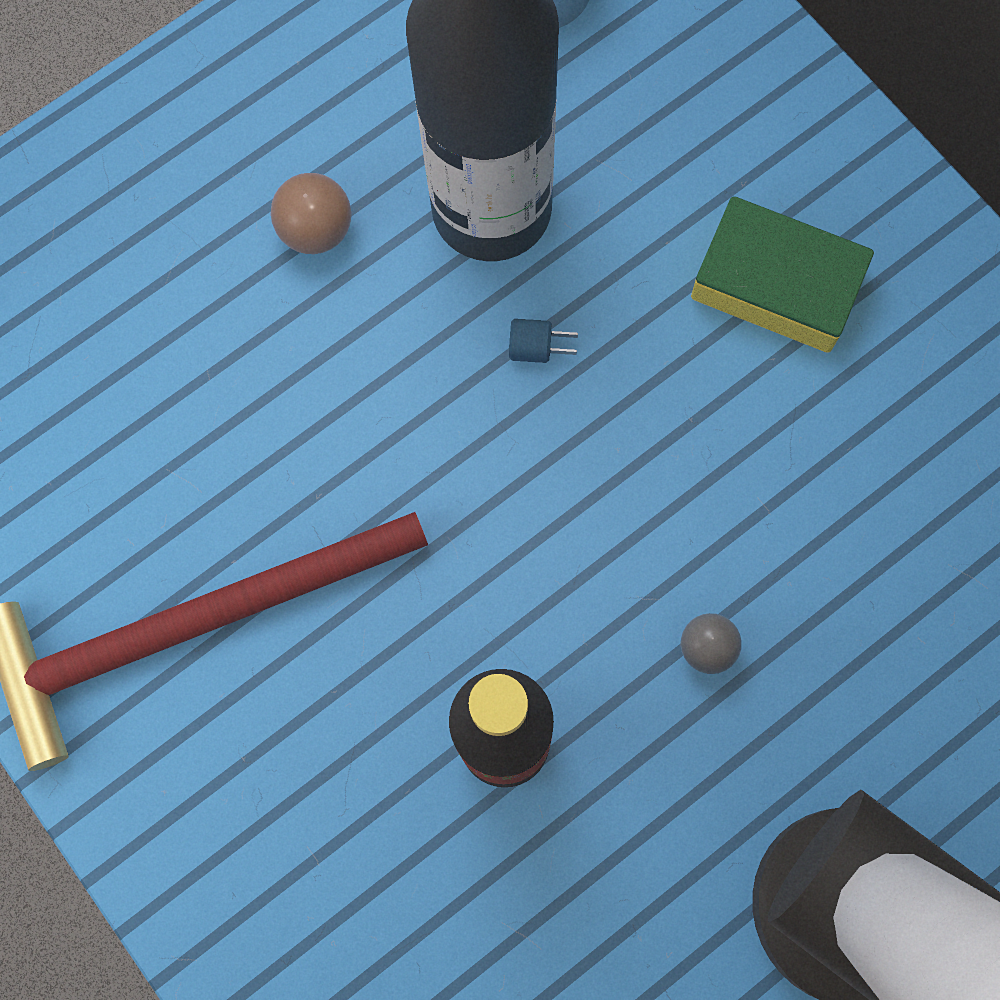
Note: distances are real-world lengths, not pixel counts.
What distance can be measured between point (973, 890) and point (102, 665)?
572 mm

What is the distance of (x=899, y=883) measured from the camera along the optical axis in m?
0.69

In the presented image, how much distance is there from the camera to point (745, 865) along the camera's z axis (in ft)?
3.08

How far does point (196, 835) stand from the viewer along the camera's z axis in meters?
0.95

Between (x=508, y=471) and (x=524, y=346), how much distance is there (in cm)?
8.7

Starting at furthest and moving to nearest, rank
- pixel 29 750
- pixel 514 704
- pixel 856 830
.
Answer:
pixel 29 750
pixel 856 830
pixel 514 704

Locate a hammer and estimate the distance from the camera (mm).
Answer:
(171, 630), 960 mm

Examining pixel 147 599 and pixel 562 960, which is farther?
pixel 147 599

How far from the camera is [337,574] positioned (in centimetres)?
97.1

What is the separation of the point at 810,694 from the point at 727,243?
31.4 centimetres

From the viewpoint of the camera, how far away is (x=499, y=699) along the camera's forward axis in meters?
0.74

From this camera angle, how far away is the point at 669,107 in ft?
3.52

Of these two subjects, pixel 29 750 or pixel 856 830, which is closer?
pixel 856 830

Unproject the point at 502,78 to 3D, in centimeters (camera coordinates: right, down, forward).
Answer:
(0.1, -23.7, 81.5)

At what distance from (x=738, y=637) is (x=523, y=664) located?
14.4 centimetres

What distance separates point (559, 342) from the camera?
1.03 metres

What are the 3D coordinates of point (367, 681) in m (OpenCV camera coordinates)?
(-0.089, 0.122, 0.974)

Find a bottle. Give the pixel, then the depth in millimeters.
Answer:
(502, 727), 735 millimeters

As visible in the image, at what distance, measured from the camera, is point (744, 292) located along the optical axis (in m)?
1.00
